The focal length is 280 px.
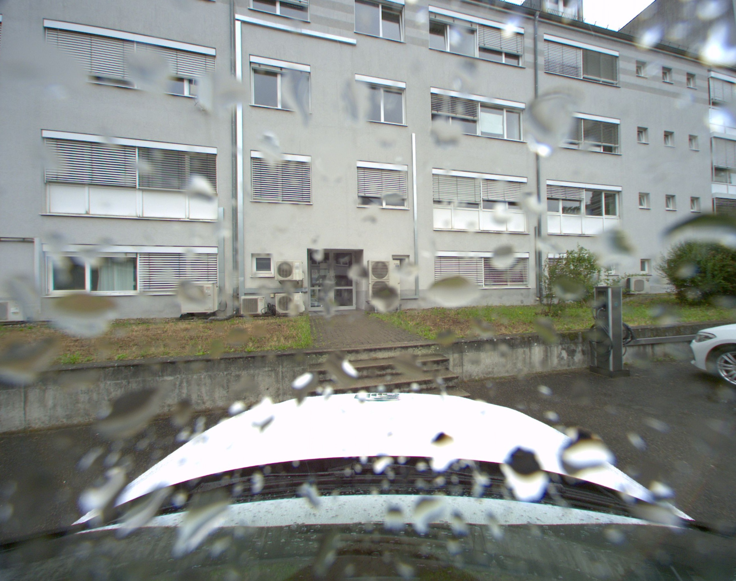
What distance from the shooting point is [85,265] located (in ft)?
31.0

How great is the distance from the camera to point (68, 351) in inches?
156

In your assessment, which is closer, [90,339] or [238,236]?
[90,339]

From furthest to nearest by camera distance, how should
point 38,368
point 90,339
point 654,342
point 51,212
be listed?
1. point 51,212
2. point 654,342
3. point 90,339
4. point 38,368

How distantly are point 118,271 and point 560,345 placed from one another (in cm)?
1151

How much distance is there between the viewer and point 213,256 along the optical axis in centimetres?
856

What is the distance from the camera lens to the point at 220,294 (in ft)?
27.7

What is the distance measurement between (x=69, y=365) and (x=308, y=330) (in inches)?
120

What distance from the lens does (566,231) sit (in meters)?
12.0

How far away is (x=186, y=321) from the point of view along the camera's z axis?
24.5 ft

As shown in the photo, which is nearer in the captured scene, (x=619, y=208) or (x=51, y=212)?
(x=51, y=212)

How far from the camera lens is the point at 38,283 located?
747 cm

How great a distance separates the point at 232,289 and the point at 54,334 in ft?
12.3

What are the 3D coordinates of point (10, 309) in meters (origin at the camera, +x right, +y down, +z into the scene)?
(-9.27, 0.52, 7.03)

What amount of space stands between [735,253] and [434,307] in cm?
850

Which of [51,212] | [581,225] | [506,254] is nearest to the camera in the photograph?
[51,212]

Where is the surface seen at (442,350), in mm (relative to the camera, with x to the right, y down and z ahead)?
(1079, 952, 4307)

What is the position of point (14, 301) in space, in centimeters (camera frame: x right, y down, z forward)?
(-920, 33, 707)

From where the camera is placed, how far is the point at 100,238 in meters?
7.80

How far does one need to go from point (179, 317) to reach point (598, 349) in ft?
33.5

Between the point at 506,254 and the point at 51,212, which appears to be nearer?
the point at 51,212

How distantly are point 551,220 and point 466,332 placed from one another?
9745mm

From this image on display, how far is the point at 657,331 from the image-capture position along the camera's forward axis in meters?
5.42
